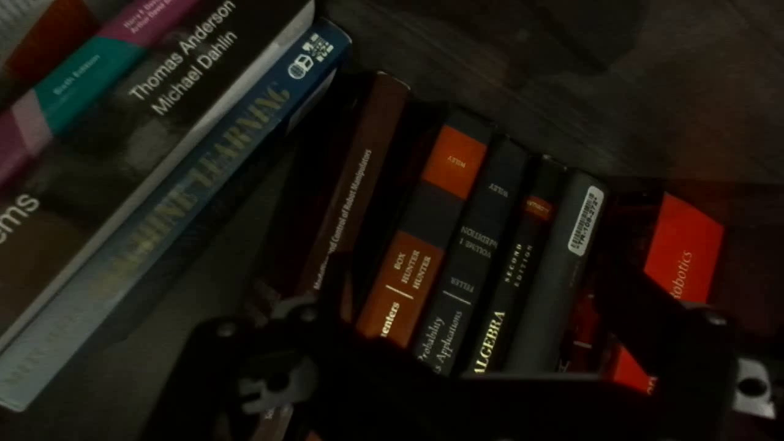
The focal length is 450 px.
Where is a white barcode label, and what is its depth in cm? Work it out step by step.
Position in the image: (595, 196)
Edges: (574, 253), (598, 189)
Span in the image = √((598 − 574)² + (253 − 189)²) = 68 px
Physical span ≈ 4.4 cm
Depth = focal length × physical span / span in the image = 450 × 4.4 / 68 = 29.1 cm
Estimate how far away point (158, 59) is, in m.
0.192
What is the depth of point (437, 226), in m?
0.250
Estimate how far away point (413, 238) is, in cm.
24.4
